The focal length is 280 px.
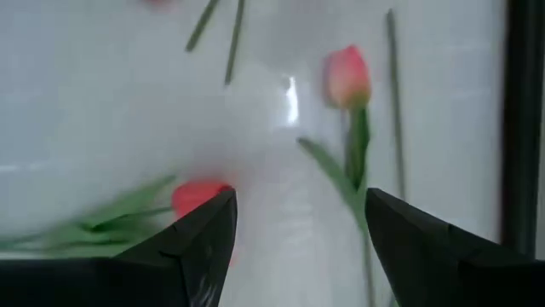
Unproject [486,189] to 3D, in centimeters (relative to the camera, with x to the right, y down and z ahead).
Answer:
(20.1, 3.3, 26.1)

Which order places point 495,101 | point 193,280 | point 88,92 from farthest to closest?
point 495,101 → point 88,92 → point 193,280

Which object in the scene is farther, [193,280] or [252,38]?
[252,38]

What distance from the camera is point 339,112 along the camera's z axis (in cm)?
23.9

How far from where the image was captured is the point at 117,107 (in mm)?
221

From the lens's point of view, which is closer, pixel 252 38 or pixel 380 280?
pixel 252 38

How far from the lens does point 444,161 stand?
253mm

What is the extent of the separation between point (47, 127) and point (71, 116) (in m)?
0.021

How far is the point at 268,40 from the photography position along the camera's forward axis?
0.226m

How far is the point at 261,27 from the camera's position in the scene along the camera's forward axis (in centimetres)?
22.4

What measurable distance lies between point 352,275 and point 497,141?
0.608ft

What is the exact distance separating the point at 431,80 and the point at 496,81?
0.063 meters

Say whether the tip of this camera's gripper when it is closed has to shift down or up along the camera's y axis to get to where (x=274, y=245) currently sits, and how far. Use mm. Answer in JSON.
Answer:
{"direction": "down", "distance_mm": 63}

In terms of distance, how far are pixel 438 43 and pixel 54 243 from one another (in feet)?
1.201

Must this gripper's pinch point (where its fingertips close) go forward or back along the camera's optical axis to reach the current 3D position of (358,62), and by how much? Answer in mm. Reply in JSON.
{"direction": "forward", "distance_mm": 95}

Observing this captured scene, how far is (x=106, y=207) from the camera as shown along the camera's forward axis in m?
0.222

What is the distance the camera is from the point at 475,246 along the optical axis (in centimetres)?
6.3

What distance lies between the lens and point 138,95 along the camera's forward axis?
222 mm

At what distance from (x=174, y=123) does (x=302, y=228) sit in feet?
0.474

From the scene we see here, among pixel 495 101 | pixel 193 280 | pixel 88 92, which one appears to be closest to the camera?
pixel 193 280

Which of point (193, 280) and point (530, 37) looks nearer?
point (193, 280)

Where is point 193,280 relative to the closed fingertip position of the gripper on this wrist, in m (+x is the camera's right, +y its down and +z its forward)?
(-0.031, 0.012, -0.044)

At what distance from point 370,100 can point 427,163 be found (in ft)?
0.264

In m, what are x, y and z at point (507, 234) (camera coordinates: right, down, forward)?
(0.226, 0.078, 0.268)

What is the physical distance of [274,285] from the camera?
25.5cm

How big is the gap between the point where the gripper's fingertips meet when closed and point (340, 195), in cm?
14.9

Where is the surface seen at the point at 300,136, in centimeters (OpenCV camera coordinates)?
(2.0, -1.6, 23.9)
